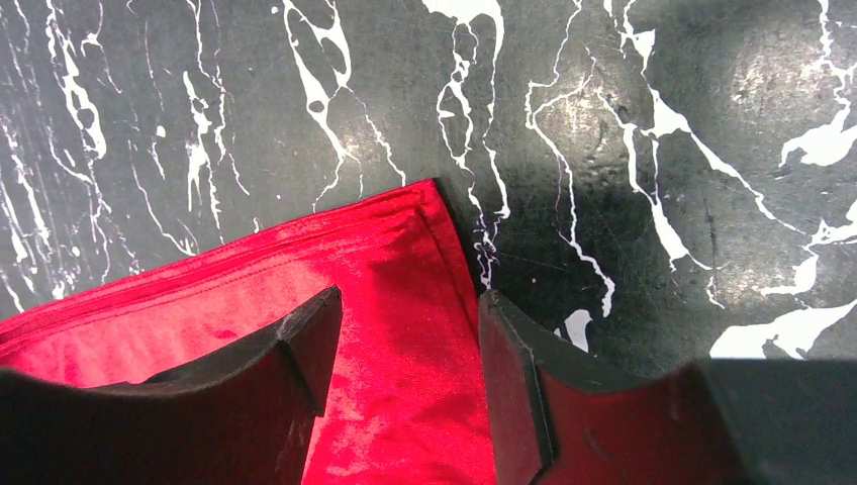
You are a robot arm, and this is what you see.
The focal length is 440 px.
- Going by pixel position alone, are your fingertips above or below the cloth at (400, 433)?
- above
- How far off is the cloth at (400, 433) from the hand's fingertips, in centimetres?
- 7.6 centimetres
